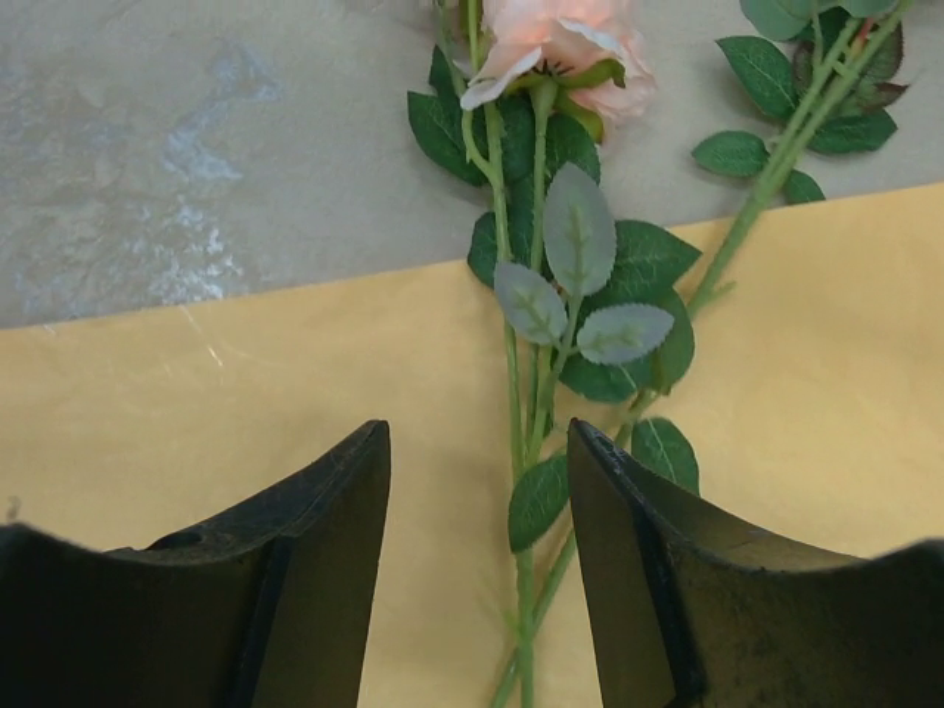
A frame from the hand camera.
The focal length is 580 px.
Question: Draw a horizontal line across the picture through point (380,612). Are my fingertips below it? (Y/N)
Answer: N.

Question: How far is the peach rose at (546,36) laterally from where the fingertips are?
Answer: Close to 21 mm to the right.

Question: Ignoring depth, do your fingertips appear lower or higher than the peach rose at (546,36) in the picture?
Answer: In the picture, the fingertips appear lower than the peach rose at (546,36).

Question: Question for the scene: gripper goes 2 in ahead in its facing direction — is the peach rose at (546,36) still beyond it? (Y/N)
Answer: Y

